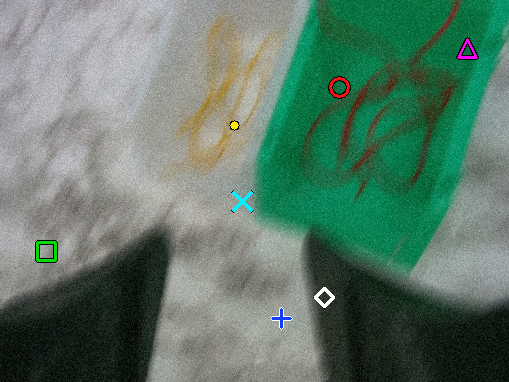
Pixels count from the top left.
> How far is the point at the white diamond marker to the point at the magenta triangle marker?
0.239m
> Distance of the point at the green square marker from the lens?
0.385m
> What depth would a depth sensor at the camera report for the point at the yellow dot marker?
0.336m
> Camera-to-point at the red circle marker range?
0.308m
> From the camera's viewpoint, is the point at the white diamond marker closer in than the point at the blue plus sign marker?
yes
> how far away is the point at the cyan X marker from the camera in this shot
0.281m
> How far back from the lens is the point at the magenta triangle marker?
0.252m
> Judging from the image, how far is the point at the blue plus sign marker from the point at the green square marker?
0.278m
